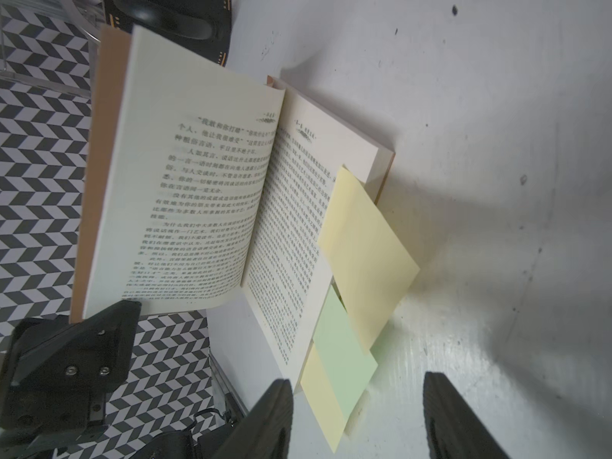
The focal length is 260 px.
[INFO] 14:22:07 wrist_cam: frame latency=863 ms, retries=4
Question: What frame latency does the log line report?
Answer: The log line reports a frame latency of 863 ms.

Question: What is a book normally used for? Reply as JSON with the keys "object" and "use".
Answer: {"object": "book", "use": "reading"}

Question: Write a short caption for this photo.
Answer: Open book with paper notes, beside a robot gripper

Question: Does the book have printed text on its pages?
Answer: Yes, its pages are covered in printed text.

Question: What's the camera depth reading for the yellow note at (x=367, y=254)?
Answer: 12.8 centimetres.

